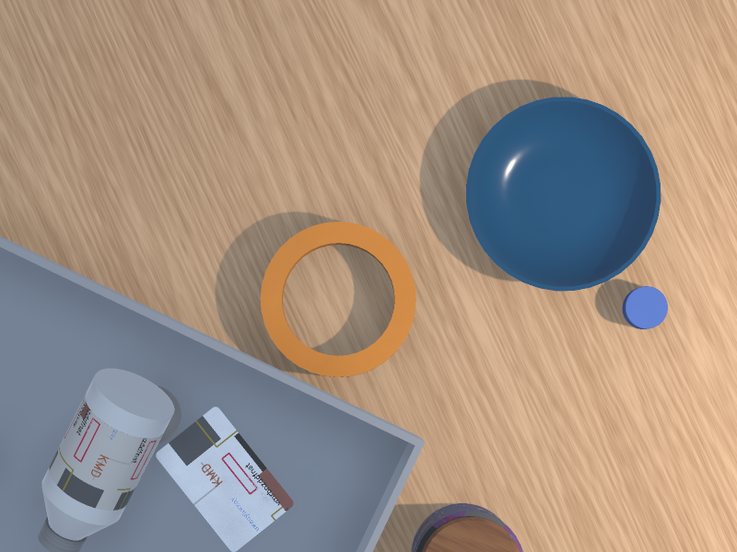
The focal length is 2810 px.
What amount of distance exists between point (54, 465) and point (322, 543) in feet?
0.634

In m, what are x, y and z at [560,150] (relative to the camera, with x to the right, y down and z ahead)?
(0.131, -0.086, 1.910)

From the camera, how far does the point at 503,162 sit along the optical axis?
1905 millimetres

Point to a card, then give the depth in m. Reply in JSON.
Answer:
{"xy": [224, 479], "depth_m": 1.901}

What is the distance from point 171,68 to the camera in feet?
6.288

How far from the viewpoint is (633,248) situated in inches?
74.31

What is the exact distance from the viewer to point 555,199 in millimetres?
1909

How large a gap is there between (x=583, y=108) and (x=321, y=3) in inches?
7.60

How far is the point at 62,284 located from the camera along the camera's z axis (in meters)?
1.907

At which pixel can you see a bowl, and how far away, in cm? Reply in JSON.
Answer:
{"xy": [563, 193], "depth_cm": 190.9}

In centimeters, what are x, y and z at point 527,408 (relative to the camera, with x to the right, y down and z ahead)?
(10.8, 9.0, 190.7)

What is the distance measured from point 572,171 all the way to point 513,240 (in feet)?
0.205

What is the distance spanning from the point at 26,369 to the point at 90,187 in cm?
13.1

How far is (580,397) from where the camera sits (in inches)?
75.09

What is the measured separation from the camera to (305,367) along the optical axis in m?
1.884

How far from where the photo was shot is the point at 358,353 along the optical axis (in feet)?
6.183
